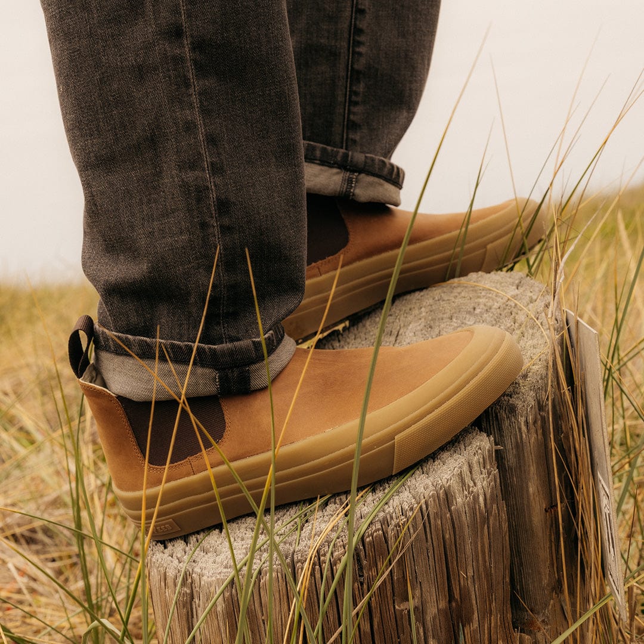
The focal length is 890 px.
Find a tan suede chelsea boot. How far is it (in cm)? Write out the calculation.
Pixel: (308, 432)
Edge pixels: (109, 467), (521, 368)
Size in the image = sqrt((521 - 109)**2 + (467 - 368)**2) = 424 px
Physical size ~ 29.1 cm
Depth = focal length * physical size / size in the image = 890 * 29.1 / 424 = 61.1 cm
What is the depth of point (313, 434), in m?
0.610
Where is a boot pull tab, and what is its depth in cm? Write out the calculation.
Pixel: (78, 346)
Edge pixels: (77, 377), (85, 315)
Size in the image = sqrt((85 - 77)**2 + (377 - 315)**2) = 63 px
Physical size ~ 4.3 cm
Depth = focal length * physical size / size in the image = 890 * 4.3 / 63 = 60.7 cm
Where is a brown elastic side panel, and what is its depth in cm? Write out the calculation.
Pixel: (167, 424)
Edge pixels: (131, 427), (225, 426)
Size in the image = sqrt((225 - 131)**2 + (427 - 426)**2) = 94 px
Physical size ~ 6.5 cm
Depth = focal length * physical size / size in the image = 890 * 6.5 / 94 = 61.5 cm
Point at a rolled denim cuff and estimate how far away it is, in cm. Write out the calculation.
Pixel: (177, 355)
Edge pixels: (85, 376), (288, 362)
Size in the image = sqrt((288 - 85)**2 + (376 - 362)**2) = 203 px
Physical size ~ 13.7 cm
Depth = focal length * physical size / size in the image = 890 * 13.7 / 203 = 60.1 cm
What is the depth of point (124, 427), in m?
0.611
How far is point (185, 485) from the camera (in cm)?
60.7
